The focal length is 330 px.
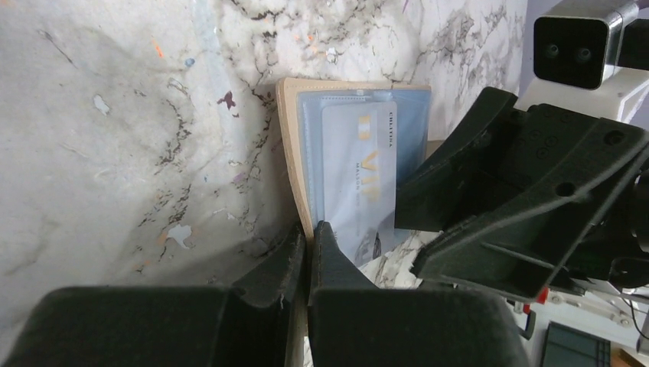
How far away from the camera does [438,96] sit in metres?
0.267

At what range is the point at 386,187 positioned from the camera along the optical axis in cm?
18.2

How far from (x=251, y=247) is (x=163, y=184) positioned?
0.045 metres

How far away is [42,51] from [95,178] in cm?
3.0

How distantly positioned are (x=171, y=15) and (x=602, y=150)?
0.613 feet

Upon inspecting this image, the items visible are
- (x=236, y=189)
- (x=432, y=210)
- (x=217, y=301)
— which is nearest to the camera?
(x=217, y=301)

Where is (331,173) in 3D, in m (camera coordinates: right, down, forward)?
(0.001, -0.006, 0.143)

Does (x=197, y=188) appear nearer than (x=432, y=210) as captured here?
Yes

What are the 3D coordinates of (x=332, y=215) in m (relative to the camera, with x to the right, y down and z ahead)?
(0.002, 0.012, 0.148)

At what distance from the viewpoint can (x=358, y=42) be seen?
0.168 meters

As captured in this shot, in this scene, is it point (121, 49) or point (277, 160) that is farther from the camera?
point (277, 160)

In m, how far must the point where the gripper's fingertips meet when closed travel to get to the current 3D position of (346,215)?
0.019

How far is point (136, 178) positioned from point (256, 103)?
0.161 ft

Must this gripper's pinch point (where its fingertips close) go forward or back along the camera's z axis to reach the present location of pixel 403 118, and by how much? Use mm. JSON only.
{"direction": "forward", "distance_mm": 45}

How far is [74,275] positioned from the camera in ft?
0.275

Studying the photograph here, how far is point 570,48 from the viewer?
0.187 meters

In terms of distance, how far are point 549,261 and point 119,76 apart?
0.200 meters

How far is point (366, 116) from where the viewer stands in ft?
0.522

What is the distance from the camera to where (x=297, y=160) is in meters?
0.126

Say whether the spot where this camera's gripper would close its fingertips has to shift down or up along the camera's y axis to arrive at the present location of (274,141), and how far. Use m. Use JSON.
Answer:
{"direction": "up", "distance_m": 0.037}

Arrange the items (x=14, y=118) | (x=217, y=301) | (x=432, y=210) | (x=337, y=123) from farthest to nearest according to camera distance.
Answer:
(x=432, y=210) → (x=337, y=123) → (x=14, y=118) → (x=217, y=301)

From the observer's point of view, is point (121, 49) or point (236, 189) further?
point (236, 189)

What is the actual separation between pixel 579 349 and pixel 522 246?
273.3cm

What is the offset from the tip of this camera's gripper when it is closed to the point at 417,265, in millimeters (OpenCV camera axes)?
(48, 17, 2)

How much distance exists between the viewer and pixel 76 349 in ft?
0.098

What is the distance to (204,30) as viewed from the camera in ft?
0.332

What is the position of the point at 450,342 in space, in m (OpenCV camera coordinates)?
(0.011, 0.014, 0.030)
